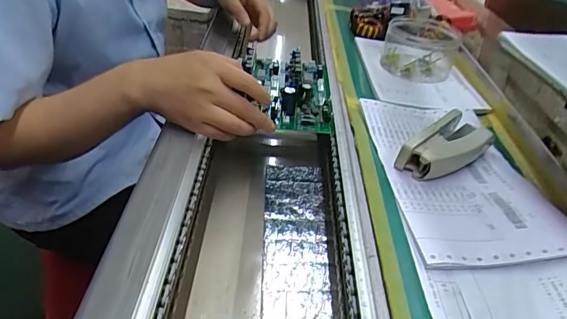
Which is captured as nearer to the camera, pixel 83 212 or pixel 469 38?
pixel 83 212

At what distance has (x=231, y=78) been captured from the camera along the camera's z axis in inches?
16.46

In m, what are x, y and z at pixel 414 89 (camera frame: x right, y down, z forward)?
(0.169, -0.091, 0.564)

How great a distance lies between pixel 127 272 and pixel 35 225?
40.7 centimetres

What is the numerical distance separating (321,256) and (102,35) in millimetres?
383

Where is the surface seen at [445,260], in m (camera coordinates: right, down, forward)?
(0.120, 0.074, 0.323)

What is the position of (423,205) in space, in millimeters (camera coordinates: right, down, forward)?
(121, 40, 378)

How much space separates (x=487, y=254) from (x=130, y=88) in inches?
13.55

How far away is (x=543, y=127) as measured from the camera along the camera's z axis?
0.650 metres

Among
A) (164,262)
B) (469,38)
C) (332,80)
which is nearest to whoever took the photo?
(164,262)

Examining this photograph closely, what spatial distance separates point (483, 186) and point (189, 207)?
0.884ft

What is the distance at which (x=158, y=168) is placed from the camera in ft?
1.283

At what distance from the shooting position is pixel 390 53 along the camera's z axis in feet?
1.991

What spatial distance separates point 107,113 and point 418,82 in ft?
1.263

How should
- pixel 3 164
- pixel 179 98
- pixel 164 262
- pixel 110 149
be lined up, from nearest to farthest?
1. pixel 164 262
2. pixel 179 98
3. pixel 3 164
4. pixel 110 149

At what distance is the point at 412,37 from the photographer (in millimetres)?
601

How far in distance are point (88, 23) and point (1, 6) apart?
0.124 metres

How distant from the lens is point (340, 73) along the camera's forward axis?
0.587m

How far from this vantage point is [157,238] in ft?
1.077

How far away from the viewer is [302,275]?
442 mm

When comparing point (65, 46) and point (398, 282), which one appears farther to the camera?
point (65, 46)

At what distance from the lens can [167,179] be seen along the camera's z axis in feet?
1.247

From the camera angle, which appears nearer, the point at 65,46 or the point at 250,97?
the point at 250,97
